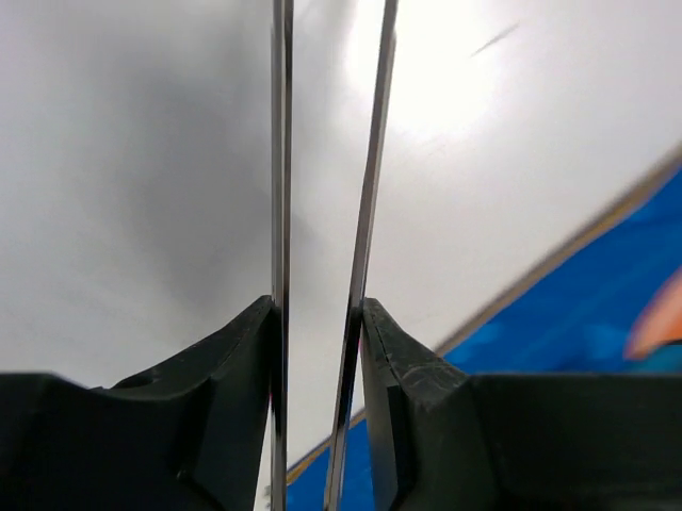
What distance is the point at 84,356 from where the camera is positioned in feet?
0.763

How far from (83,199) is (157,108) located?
56mm

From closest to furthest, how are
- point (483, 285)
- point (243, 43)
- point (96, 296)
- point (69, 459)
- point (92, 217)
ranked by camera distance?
point (69, 459) < point (243, 43) < point (92, 217) < point (96, 296) < point (483, 285)

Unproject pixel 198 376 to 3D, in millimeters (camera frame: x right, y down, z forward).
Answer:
(-25, 22, 79)

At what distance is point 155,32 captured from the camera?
16.1 centimetres

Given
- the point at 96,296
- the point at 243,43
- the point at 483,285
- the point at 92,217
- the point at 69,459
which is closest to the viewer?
the point at 69,459

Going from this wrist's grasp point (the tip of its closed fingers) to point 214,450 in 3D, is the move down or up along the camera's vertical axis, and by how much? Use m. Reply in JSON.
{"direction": "down", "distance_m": 0.018}

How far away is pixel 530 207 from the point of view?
0.214m

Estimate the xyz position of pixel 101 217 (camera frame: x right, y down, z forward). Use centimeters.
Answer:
(-10.9, -2.0, 19.5)

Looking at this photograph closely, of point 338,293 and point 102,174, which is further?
point 338,293

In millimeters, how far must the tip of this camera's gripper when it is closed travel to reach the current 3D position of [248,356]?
49

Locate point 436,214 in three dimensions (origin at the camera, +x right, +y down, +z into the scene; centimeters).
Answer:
(5.2, -2.3, 21.1)

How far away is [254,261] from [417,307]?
0.311ft

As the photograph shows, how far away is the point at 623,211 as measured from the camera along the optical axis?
21.9 cm

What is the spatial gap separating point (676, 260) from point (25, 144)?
0.338 m

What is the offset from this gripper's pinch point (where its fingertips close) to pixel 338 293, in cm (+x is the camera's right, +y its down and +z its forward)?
(0.8, 0.2, 7.8)

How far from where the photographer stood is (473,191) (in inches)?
8.13

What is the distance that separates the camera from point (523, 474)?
30mm

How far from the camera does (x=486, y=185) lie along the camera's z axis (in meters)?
0.206

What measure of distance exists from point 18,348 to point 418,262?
0.222 meters

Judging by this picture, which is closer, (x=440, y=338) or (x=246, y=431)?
(x=246, y=431)

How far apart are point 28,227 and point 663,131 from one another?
30.7cm

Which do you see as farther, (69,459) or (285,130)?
(285,130)

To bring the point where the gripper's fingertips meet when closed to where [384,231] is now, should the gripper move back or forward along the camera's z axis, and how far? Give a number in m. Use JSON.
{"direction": "forward", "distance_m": 0.063}

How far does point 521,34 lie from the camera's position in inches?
6.85

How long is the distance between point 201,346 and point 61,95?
13.8 cm

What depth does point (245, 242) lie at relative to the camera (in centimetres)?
20.8
